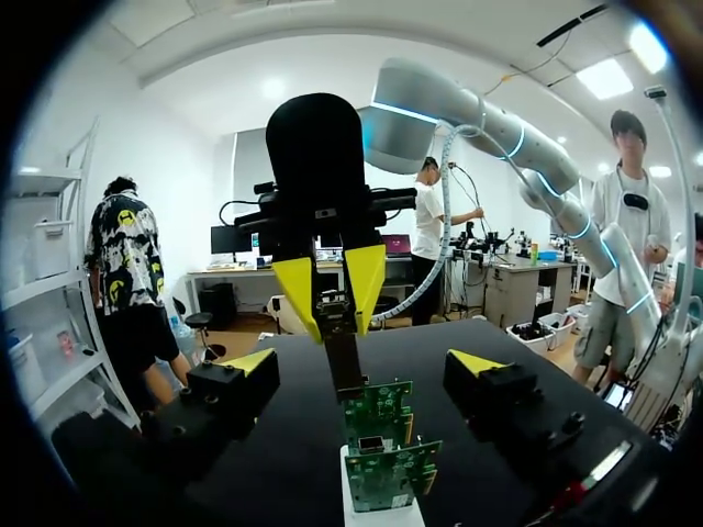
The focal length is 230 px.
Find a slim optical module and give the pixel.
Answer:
(342, 354)

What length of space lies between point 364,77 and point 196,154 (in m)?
2.16

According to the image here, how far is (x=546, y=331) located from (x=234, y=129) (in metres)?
4.25

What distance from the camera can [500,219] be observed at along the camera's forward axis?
2.86 meters

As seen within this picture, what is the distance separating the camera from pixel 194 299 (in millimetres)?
2126

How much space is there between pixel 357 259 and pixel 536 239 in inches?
157.58

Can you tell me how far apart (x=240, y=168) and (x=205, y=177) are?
498 millimetres

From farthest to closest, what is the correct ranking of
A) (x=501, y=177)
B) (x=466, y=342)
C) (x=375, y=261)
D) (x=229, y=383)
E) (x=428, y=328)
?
(x=501, y=177), (x=428, y=328), (x=466, y=342), (x=375, y=261), (x=229, y=383)

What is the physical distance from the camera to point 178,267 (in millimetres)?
1878

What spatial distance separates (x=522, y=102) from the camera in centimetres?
167.8

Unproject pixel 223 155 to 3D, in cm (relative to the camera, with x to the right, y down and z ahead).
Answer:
(-194.6, -160.4, 256.7)

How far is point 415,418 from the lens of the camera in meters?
0.30

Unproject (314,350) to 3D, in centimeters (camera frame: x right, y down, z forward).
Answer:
(-11.5, 20.5, 54.2)

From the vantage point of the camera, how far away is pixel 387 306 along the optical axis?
2.24m

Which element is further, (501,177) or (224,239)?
(501,177)

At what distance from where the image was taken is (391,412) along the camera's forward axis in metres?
0.19

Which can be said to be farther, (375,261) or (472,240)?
(472,240)

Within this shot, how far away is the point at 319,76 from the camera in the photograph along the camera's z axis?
1.66 metres
